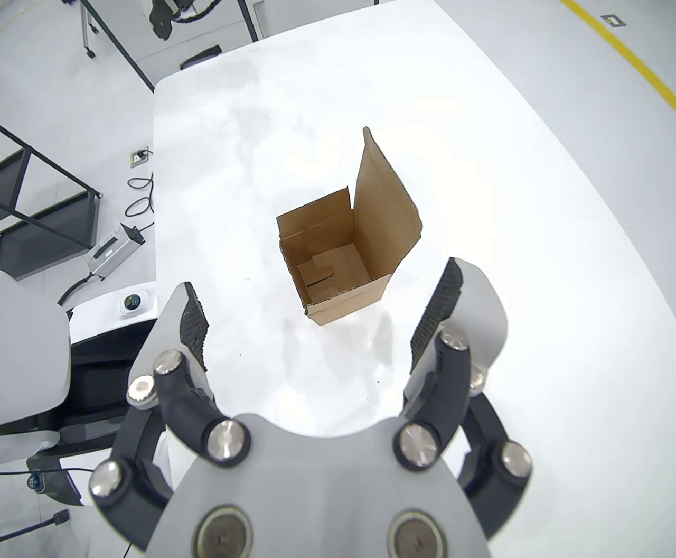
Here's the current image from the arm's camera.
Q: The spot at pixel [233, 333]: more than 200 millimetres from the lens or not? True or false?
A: true
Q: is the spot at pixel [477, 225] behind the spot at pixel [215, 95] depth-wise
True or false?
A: false
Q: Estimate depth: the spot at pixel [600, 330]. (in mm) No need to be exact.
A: 256 millimetres
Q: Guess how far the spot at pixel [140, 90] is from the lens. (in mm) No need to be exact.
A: 1613 millimetres
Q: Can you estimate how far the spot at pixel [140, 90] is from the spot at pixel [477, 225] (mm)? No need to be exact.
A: 2257 millimetres
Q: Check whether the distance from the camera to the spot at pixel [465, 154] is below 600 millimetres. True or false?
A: true
